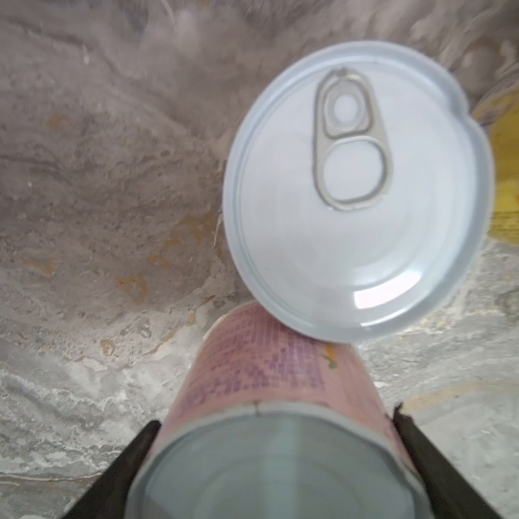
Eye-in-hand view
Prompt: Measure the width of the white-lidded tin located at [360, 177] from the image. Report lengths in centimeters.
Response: around 7.3 centimeters

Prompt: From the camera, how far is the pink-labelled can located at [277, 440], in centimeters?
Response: around 6.3 centimeters

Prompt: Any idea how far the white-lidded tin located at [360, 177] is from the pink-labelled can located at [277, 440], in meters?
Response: around 0.064 meters

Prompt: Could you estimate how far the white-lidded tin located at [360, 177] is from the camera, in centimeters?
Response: around 7.9 centimeters

